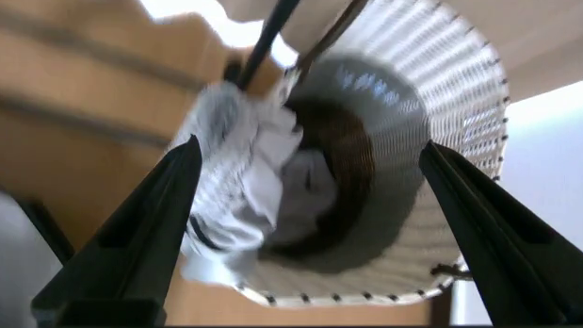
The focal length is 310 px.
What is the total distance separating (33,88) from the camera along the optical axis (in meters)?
0.556

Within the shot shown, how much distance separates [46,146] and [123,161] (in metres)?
0.133

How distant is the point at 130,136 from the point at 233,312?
1.475 feet

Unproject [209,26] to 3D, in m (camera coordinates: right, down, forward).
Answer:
(-0.190, -0.317, 0.704)

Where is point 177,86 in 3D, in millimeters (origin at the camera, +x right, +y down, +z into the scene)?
(-249, -170, 664)

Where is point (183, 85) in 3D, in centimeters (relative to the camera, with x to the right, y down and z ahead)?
(-23.8, -17.3, 67.0)

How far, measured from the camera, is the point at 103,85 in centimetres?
60.1

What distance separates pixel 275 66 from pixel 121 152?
0.400 m

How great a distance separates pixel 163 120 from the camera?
650mm

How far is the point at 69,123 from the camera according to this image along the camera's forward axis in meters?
0.579

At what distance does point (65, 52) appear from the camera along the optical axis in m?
0.578

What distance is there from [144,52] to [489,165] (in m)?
0.673

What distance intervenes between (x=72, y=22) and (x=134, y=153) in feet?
0.905

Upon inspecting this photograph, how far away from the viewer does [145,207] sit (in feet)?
0.382

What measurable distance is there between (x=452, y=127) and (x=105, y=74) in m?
0.678

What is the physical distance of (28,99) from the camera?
55.4 centimetres

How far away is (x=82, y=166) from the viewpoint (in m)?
0.598

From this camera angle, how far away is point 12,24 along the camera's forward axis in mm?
549
